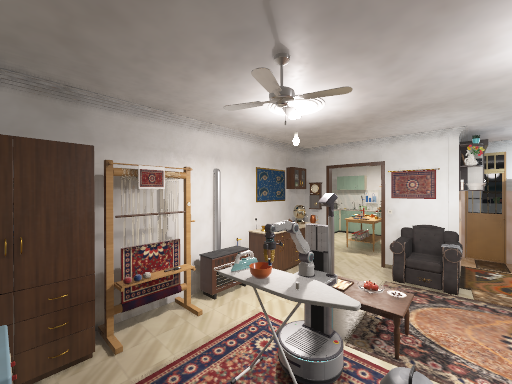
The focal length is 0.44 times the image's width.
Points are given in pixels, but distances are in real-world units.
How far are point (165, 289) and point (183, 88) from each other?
2.363m

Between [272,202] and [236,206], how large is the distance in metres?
1.057

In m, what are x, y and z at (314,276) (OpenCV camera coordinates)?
(0.503, 0.727, 2.014)

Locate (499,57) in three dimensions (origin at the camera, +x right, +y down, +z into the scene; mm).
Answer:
(1964, -1085, 1888)

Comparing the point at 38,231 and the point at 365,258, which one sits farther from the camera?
the point at 365,258

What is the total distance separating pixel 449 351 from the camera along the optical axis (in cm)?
227.4

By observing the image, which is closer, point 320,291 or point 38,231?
point 320,291

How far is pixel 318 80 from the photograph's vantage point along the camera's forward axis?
89.39 inches

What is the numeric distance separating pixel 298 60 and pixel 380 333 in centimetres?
289.2

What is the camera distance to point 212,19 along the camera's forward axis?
146.2 cm

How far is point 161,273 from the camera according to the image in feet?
8.886

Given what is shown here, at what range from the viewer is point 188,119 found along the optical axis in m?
3.416

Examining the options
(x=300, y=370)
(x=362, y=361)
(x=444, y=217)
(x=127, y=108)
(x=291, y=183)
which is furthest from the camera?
(x=291, y=183)

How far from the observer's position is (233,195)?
418.7cm

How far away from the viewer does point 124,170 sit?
99.93 inches

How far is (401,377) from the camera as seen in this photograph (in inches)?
54.62

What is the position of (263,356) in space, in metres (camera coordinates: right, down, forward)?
(0.071, 1.555, 2.213)

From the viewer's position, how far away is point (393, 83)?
2.338 meters

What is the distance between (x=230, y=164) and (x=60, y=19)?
9.336ft

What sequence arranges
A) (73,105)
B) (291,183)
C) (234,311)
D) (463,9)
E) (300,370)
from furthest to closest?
(291,183)
(234,311)
(73,105)
(300,370)
(463,9)

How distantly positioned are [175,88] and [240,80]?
70.9 centimetres

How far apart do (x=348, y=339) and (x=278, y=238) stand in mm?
2081

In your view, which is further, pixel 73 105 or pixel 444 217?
pixel 444 217
